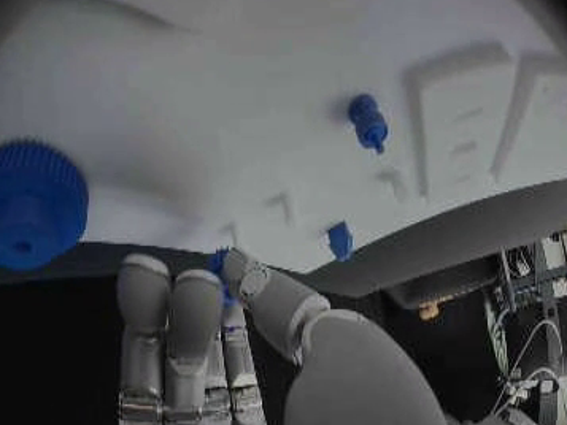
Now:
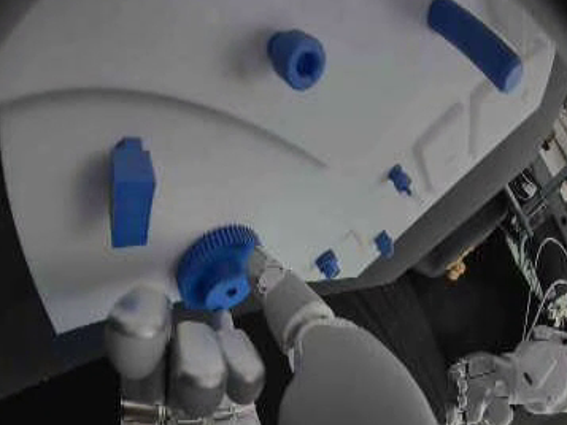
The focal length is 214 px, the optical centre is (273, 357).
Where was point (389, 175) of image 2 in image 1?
[351, 109]
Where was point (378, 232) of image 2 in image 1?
[334, 221]
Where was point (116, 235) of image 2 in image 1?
moved
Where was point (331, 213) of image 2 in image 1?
[222, 144]
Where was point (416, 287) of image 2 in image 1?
[386, 312]
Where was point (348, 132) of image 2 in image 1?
out of view
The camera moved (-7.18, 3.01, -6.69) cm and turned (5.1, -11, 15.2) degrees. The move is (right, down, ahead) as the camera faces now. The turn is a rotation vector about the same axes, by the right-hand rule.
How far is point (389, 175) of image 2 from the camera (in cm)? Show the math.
In image 1: (351, 109)
Lens distortion: too large to triangulate
Depth ≈ 13.4 cm
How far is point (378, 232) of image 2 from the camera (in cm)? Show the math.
In image 1: (334, 221)
Lens distortion: too large to triangulate
Depth ≈ 22.9 cm
